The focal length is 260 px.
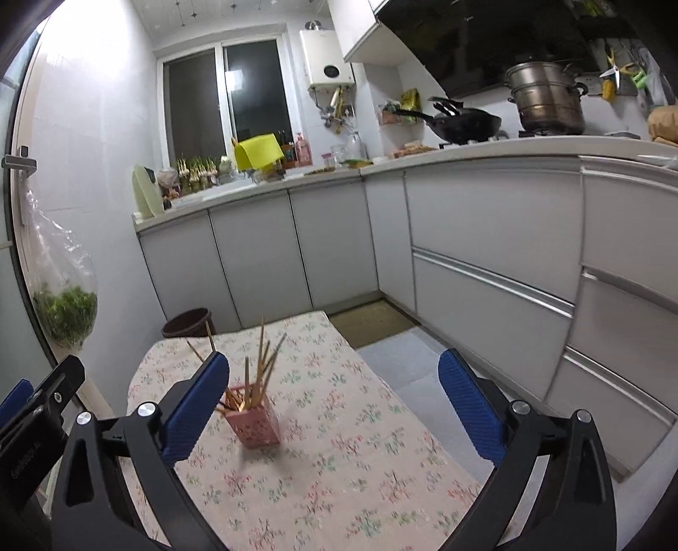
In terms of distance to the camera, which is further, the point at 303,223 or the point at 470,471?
the point at 303,223

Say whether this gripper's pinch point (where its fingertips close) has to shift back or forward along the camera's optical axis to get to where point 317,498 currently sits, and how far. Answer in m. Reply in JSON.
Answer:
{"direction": "forward", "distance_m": 0.149}

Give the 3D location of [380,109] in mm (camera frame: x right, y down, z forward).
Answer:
(297, -1098, 1409)

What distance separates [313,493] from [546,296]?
64.7 cm

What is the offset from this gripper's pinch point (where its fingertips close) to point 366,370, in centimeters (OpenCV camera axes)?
(6.8, 16.3, 41.9)

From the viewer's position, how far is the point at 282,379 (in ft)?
1.846

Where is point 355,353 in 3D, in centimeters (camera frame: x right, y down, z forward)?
(5.0, 17.9, 62.2)

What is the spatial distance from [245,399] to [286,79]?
2111 mm

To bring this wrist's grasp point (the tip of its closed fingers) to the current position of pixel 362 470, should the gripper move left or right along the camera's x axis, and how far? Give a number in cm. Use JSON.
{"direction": "right", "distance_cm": 4.0}

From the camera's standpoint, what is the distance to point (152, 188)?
1162 mm

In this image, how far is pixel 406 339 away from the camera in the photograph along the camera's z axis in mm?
1137

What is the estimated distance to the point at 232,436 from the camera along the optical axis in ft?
1.349

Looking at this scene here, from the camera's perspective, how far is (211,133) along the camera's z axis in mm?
1529

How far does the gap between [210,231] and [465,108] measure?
4.083 feet

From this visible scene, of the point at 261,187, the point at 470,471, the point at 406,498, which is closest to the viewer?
the point at 406,498

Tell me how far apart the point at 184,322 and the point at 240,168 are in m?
0.904

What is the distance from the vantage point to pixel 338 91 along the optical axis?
4.916 ft

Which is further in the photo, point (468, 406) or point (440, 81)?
point (440, 81)

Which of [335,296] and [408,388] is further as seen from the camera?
[335,296]

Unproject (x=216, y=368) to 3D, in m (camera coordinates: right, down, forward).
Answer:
(-0.049, 0.036, 0.096)

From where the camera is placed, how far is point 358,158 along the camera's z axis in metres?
1.602

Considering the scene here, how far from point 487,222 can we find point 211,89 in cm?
203.2

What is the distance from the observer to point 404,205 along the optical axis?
102.1 centimetres

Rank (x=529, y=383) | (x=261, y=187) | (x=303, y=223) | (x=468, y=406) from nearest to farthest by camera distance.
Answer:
1. (x=468, y=406)
2. (x=529, y=383)
3. (x=261, y=187)
4. (x=303, y=223)

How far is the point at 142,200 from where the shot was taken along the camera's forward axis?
3.335 feet

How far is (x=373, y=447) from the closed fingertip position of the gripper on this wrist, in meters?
0.331

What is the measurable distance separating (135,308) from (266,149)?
3.591 feet
